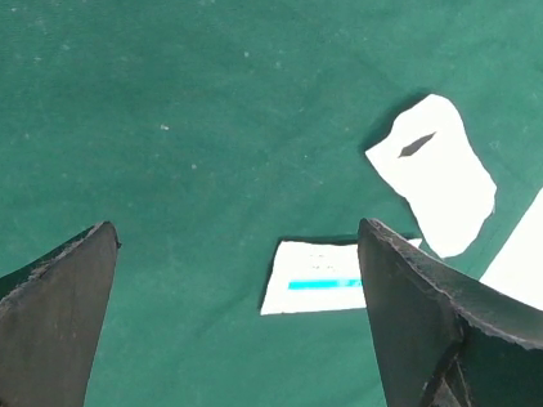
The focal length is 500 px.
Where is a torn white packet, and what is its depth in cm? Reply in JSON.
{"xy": [427, 160], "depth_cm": 26.8}
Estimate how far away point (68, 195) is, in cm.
21.8
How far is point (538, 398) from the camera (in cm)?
5.6
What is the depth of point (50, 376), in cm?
10.0
